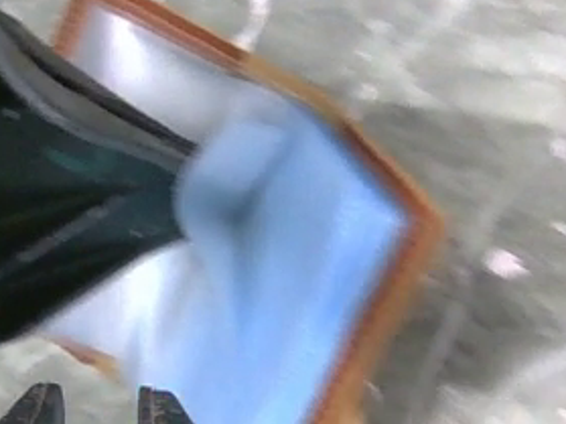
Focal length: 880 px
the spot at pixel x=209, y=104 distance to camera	24 cm.
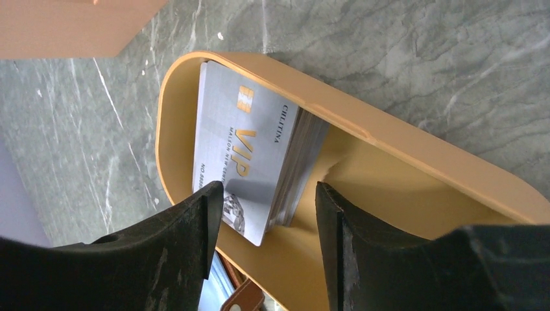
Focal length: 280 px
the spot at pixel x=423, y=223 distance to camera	13 cm.
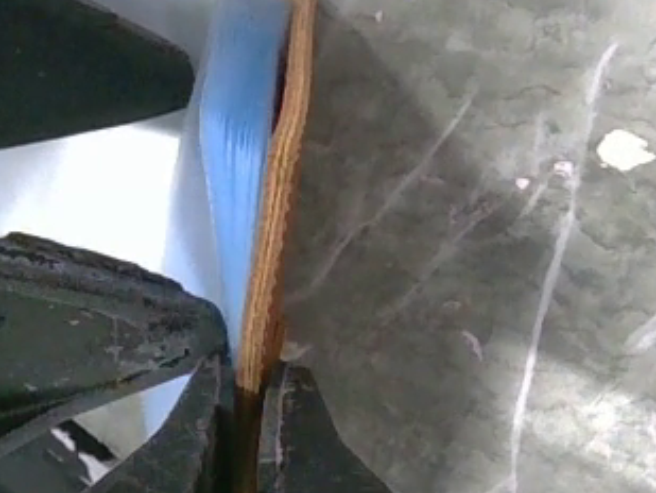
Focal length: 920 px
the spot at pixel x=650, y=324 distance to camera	15 cm.
